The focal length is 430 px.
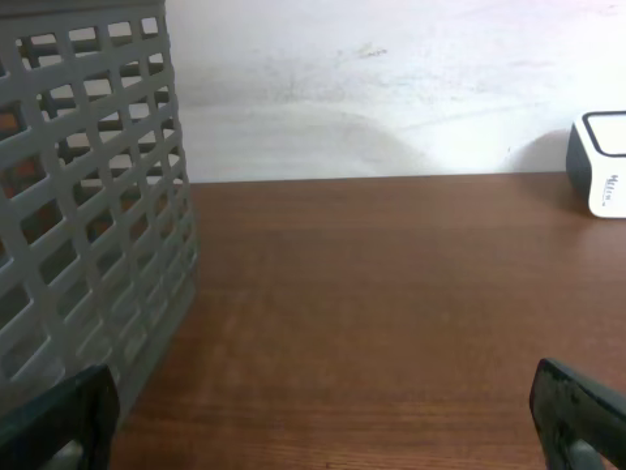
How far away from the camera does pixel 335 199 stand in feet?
1.899

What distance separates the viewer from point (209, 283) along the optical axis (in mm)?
434

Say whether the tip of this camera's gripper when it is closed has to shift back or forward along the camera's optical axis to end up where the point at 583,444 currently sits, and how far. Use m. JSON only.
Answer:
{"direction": "back", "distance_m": 0.022}

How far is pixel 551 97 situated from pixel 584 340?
0.355 m

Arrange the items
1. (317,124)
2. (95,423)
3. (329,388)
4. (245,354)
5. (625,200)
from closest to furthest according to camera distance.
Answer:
1. (95,423)
2. (329,388)
3. (245,354)
4. (625,200)
5. (317,124)

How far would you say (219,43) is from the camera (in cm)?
57.8

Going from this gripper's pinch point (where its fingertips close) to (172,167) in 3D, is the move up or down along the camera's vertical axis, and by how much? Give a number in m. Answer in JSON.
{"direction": "up", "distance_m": 0.086}

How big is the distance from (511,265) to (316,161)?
332 mm

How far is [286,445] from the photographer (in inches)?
10.62

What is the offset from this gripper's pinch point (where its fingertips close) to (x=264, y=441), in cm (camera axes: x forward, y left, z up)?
(17.9, 3.4, -10.0)

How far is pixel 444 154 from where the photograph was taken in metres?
0.604

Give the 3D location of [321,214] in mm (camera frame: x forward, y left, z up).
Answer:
(544, -11, 26)

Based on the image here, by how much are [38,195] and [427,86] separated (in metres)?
0.492

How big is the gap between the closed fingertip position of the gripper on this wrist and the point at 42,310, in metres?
0.171

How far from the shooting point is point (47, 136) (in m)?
0.199

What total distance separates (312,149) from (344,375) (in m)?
0.395

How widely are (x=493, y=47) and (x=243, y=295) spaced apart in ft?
1.411

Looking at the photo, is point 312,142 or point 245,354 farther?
point 312,142

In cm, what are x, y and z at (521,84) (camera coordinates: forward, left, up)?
(53.7, -27.0, 19.5)

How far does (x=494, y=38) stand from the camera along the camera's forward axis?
516 mm

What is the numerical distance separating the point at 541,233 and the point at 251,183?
404 mm

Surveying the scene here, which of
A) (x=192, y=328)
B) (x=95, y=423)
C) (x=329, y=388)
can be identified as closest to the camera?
(x=95, y=423)

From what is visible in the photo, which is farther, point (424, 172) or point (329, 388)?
point (424, 172)

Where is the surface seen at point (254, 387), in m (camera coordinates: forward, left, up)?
(0.314, 0.043, -0.112)

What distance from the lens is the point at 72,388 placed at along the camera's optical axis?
0.085 meters

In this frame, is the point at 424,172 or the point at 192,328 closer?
the point at 192,328

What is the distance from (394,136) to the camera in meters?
0.603
